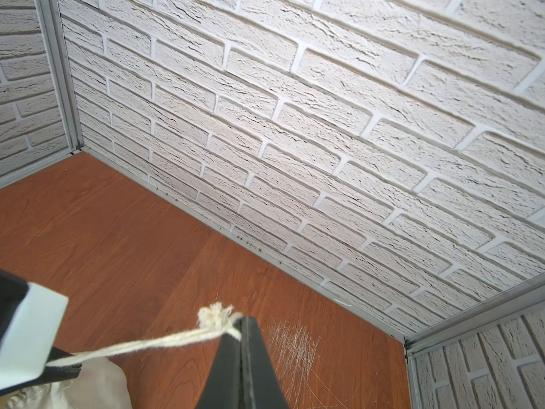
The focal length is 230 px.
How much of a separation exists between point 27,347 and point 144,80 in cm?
61.6

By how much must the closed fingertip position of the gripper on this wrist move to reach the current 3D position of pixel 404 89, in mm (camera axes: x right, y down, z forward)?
(223, -224, 308)

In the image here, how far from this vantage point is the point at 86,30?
50.6 cm

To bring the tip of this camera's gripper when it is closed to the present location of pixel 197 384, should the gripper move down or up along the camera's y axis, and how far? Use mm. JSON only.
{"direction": "down", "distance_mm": 271}

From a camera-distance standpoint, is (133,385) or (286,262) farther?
(286,262)

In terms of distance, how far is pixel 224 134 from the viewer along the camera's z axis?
547 mm

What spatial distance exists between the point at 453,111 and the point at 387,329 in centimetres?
55.2

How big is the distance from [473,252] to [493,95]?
11.56 inches

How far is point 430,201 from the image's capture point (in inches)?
19.44

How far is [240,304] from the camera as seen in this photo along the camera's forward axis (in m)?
0.565

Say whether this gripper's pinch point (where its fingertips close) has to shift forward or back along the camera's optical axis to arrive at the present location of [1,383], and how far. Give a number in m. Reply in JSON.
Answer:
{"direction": "back", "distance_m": 0.026}

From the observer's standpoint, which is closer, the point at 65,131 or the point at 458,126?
the point at 458,126

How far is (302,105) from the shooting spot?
0.460m

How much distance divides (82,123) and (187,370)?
758 mm

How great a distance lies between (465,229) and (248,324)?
0.566 meters

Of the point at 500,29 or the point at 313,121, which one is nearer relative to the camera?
the point at 500,29

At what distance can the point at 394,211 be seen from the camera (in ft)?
1.723

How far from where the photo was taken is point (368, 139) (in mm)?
461

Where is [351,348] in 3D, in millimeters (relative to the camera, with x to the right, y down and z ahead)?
(191, 335, 608)

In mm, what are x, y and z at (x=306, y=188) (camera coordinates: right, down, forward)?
(76, -36, 560)

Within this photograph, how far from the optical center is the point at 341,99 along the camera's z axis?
436 mm

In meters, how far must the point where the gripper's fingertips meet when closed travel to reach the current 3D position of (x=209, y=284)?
0.515

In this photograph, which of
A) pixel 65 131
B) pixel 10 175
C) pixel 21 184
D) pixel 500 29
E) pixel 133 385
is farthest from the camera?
pixel 65 131

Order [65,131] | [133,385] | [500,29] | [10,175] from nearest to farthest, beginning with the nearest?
[500,29], [133,385], [10,175], [65,131]

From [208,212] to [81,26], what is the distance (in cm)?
55.1

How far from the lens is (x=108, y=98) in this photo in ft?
1.947

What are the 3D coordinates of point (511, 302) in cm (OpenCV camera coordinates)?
(47.6, 18.4, 53.8)
